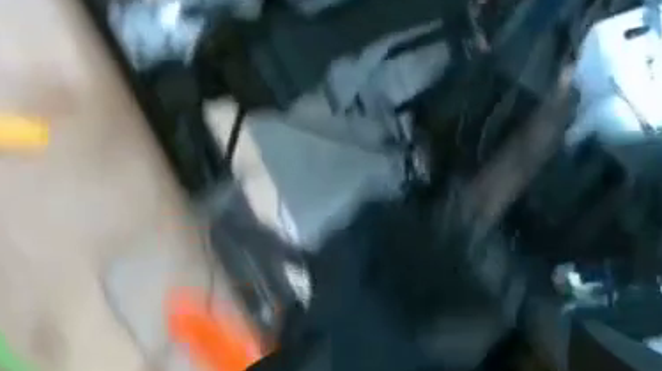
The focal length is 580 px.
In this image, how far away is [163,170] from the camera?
558 millimetres

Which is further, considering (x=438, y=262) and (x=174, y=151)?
(x=174, y=151)

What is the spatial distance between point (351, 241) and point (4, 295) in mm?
293

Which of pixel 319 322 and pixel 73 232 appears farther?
pixel 73 232

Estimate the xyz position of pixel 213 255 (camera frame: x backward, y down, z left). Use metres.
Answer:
(-0.585, 0.071, 0.116)

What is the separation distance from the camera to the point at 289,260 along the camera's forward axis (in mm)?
606

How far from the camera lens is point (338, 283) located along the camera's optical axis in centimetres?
16.7

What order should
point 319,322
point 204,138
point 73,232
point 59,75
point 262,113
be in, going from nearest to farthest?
point 319,322 → point 73,232 → point 59,75 → point 262,113 → point 204,138

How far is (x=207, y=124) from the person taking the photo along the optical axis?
613mm

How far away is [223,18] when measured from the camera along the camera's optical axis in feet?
1.798

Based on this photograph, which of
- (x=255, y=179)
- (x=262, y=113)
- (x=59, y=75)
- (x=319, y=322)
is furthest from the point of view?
(x=255, y=179)

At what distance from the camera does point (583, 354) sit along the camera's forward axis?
92 mm

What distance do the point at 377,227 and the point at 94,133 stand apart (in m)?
0.378

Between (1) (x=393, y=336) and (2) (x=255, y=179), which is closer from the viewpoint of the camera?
(1) (x=393, y=336)

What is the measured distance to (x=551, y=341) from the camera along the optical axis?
19.8 cm

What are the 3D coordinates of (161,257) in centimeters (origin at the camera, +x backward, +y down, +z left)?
(-51.7, 6.4, 14.7)

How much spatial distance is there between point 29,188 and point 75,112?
0.283 feet

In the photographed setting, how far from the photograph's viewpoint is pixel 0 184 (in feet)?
1.307

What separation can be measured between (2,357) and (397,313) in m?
0.279

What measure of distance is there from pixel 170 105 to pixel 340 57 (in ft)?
0.537

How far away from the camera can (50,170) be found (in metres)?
0.439

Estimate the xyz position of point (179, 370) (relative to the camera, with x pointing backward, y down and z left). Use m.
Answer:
(-0.491, 0.158, 0.128)

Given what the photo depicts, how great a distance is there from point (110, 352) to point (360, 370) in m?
0.336
